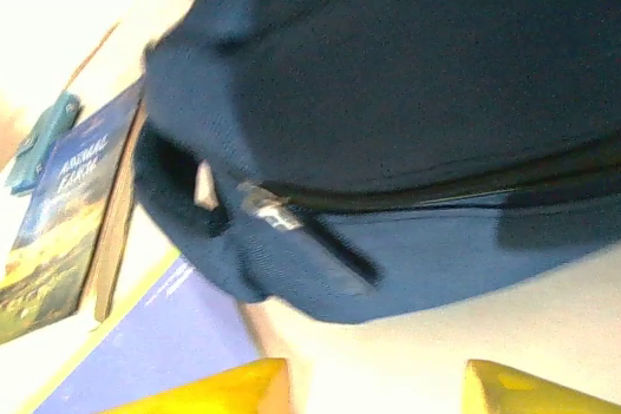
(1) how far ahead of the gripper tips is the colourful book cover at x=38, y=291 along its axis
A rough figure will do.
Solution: Still 8 inches.
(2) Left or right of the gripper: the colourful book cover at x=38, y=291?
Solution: Left, I think.
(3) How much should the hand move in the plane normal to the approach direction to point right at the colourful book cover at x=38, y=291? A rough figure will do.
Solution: Move 10 inches left and 5 inches down.
